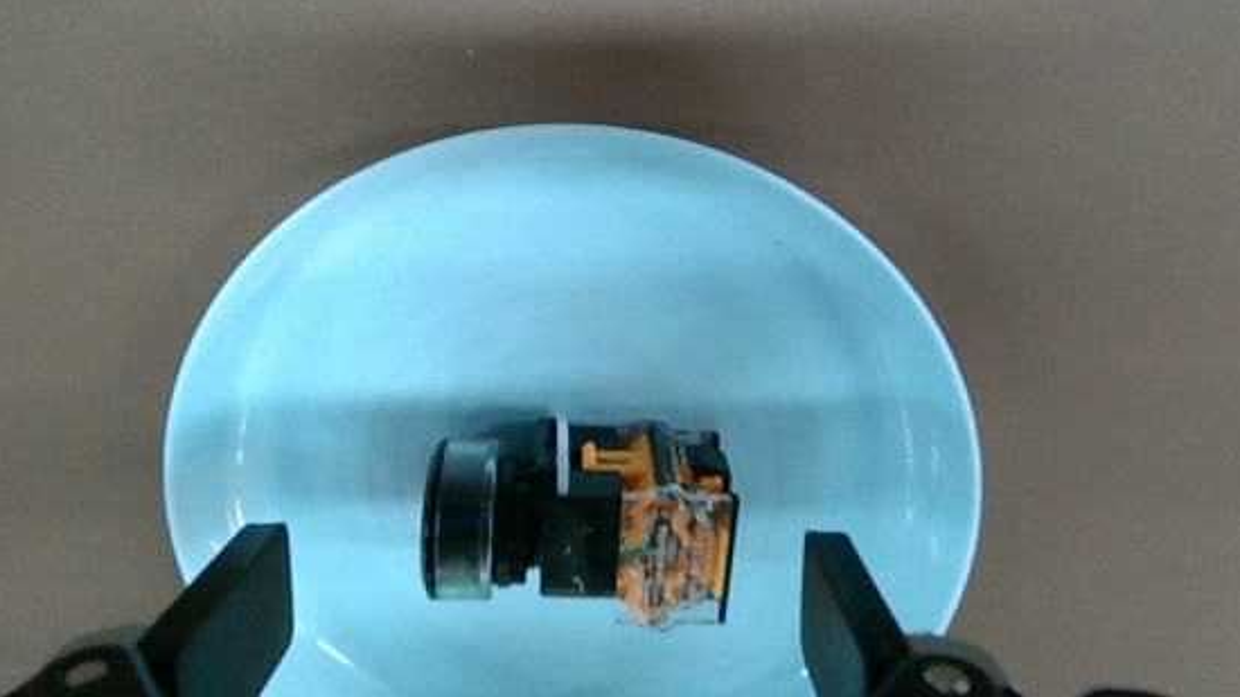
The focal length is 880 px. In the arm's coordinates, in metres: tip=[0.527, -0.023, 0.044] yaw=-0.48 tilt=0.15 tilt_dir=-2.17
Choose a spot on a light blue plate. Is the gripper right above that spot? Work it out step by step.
Light blue plate: pixel (589, 274)
Going straight down, the gripper lands at: (562, 485)
Gap right in the image: about 0.005 m
Gap up in the image: about 0.040 m
Image right, in the arm's axes = (cos(yaw), sin(yaw)) = (cos(-0.48), sin(-0.48)) = (0.887, -0.462)
Image up, in the arm's axes = (-sin(yaw), cos(yaw)) = (0.462, 0.887)
Move = gap right * image right + gap up * image up = 0.005 * (0.887, -0.462) + 0.040 * (0.462, 0.887) = (0.023, 0.033) m
Target = tip + move = (0.527, -0.023) + (0.023, 0.033) = (0.550, 0.010) m
Length of the move = sqrt(0.023^2 + 0.033^2) = 0.040 m
Lined up (within 0.02 m)? 0.040 >= 0.02, so no
